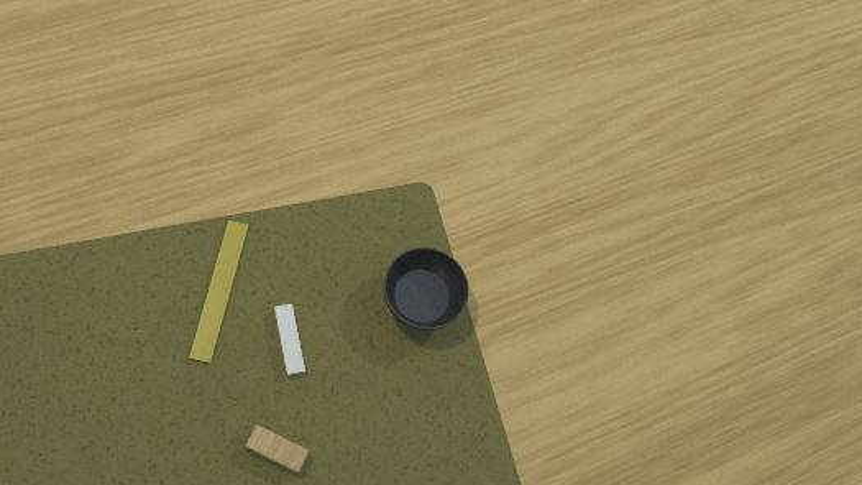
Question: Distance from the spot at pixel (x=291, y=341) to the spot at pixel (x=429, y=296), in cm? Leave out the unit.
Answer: 15.0

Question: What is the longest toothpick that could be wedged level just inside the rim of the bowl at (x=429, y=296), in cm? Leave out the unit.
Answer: 8.3

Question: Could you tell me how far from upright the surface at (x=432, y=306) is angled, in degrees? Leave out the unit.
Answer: 90

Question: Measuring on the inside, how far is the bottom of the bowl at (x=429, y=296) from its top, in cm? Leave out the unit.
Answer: 2.6

